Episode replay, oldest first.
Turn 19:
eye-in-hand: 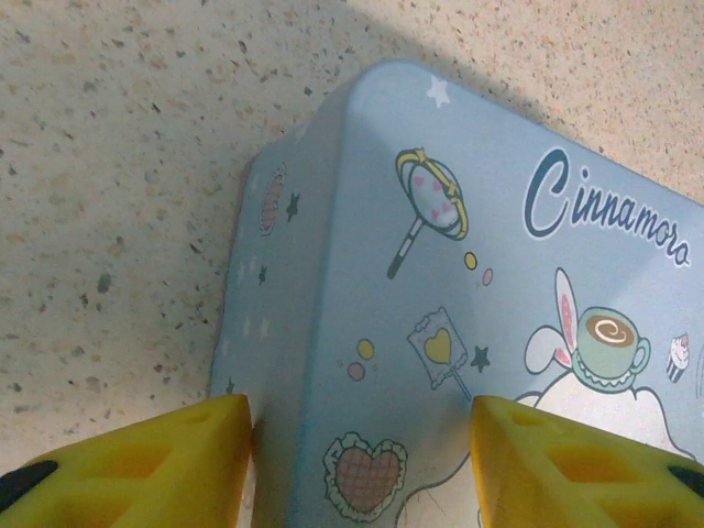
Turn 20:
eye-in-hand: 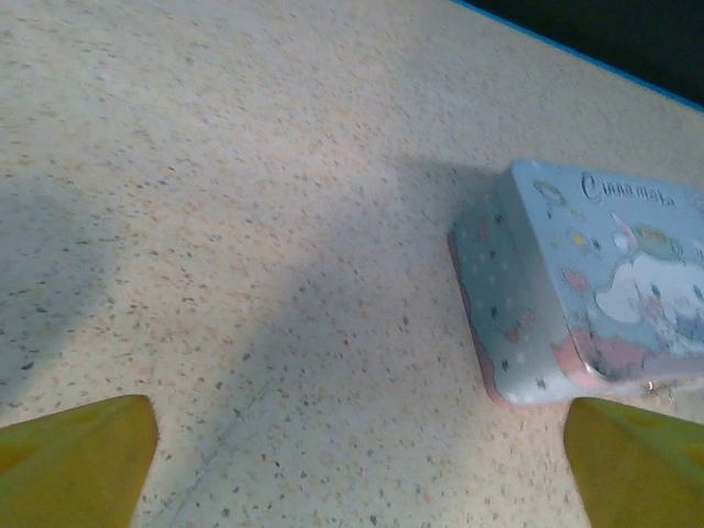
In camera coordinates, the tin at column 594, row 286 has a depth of 21.4 centimetres.
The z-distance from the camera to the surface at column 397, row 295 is 26.2 centimetres.
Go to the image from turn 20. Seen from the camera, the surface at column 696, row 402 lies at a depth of 30.3 centimetres.
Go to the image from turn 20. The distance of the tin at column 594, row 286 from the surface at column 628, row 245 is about 4.8 centimetres.
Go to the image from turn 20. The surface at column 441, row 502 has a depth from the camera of 21.1 centimetres.
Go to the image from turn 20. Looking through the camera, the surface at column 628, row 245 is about 23.9 centimetres away.
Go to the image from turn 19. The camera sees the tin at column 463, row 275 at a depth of 9.3 centimetres.
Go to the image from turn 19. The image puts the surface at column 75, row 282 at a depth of 11.7 centimetres.
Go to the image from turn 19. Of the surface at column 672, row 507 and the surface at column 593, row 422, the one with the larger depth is the surface at column 593, row 422.
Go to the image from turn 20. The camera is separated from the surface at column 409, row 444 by 22.0 centimetres.
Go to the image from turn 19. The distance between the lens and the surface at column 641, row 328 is 12.4 centimetres.
